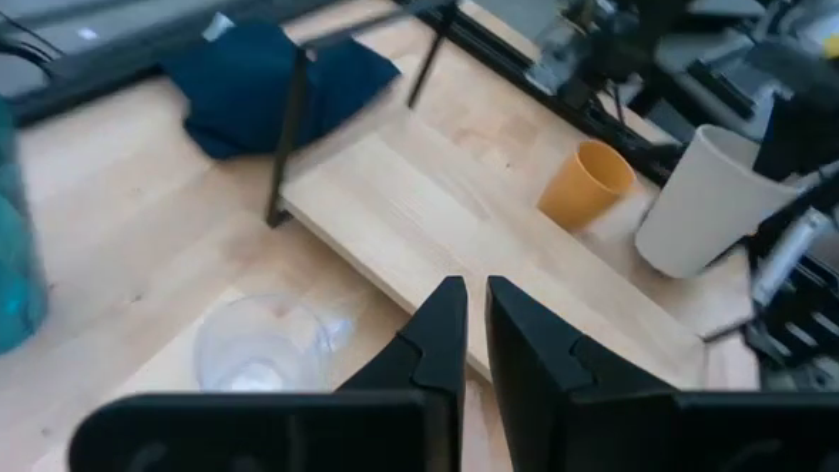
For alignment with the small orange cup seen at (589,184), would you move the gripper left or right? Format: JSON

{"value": "right"}

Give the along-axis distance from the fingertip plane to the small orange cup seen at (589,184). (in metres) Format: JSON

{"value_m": 0.357}

